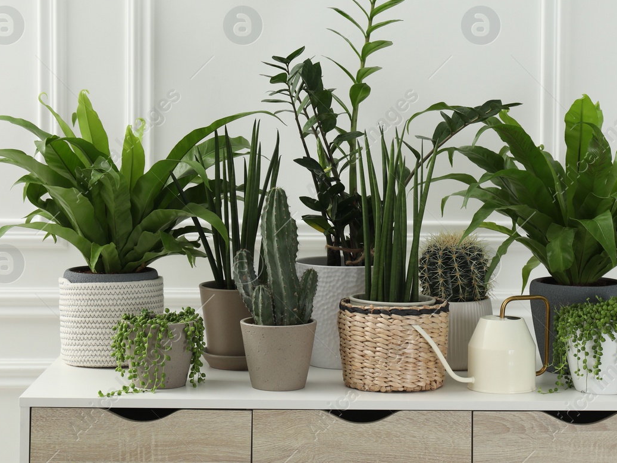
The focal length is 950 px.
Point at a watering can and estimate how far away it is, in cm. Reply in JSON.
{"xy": [500, 353], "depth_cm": 154.0}
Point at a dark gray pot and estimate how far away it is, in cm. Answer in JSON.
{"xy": [565, 300], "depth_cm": 160.5}
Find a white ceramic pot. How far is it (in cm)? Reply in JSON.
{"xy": [329, 305], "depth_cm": 168.1}
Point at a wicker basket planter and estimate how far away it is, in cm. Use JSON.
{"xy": [392, 345], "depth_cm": 153.3}
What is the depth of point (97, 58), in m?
2.030
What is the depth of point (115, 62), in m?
2.034
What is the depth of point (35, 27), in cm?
203.1
